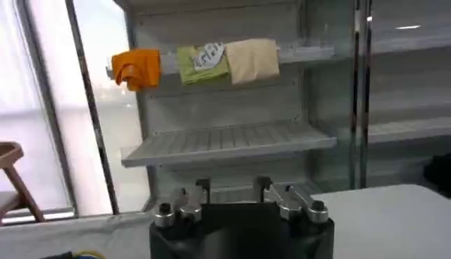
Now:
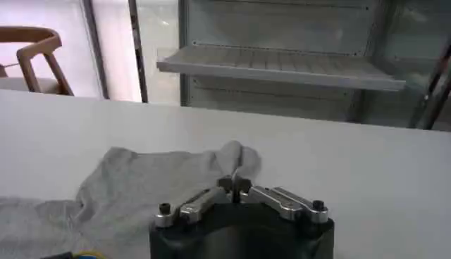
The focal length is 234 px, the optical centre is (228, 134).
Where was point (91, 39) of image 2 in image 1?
[55, 144]
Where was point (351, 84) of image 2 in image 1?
[295, 147]
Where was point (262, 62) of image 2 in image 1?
[218, 142]
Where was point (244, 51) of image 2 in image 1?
[201, 133]
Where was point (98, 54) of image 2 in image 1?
[62, 156]
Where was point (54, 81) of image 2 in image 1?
[14, 193]
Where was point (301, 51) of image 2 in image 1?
[251, 123]
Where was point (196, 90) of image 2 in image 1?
[162, 175]
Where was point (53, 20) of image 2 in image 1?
[15, 133]
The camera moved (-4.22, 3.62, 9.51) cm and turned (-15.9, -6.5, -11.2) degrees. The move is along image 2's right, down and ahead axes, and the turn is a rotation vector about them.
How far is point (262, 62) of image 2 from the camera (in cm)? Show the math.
In image 1: (218, 142)
Lens distortion: small
Corrected for the turn = (218, 142) rotated by (15.9, 6.5, 11.2) degrees = (250, 77)
Disparity in y = 77 - 62 = 15 px
Pixels from centre = 77 - 134 = -57 px
Depth = (focal length × move down - pixels from centre × move ahead) / disparity = (234 × 3.62 - (-57) × 9.51) / 15 = (847.08 - (-542.07)) / 15 = 1389.15 / 15 = 92.6 cm
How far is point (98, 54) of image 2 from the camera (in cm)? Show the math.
In image 1: (62, 156)
Lens distortion: small
Corrected for the turn = (62, 156) rotated by (15.9, 6.5, 11.2) degrees = (100, 62)
Disparity in y = 62 - 54 = 8 px, too small to triangulate
Depth by eye ≈ 156.3 cm
